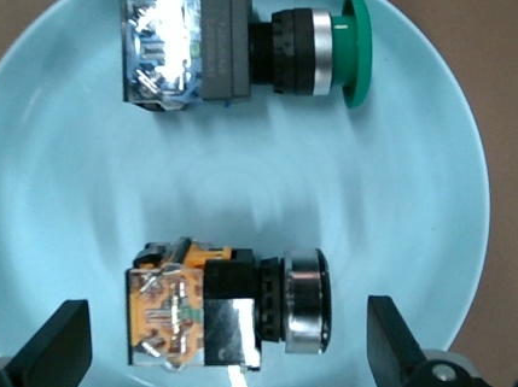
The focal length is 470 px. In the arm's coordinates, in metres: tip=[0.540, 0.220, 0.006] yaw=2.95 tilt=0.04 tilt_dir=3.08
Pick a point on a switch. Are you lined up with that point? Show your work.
Switch: pixel (221, 316)
Where the gripper would land: (231, 307)
Gap right in the picture ≈ -0.003 m
Gap up in the picture ≈ 0.004 m
Picture right, in the arm's axes = (cos(yaw), sin(yaw)) = (cos(2.95), sin(2.95)) = (-0.982, 0.190)
Picture up, in the arm's axes = (-sin(yaw), cos(yaw)) = (-0.190, -0.982)
Move = gap right * picture right + gap up * picture up = -0.003 * (-0.982, 0.190) + 0.004 * (-0.190, -0.982) = (0.002, -0.004) m
Target = tip + move = (0.540, 0.220) + (0.002, -0.004) = (0.542, 0.216) m
Length of the move = sqrt(0.002^2 + (-0.004)^2) = 0.004 m
Lined up (within 0.02 m)? 0.004 < 0.02, so yes
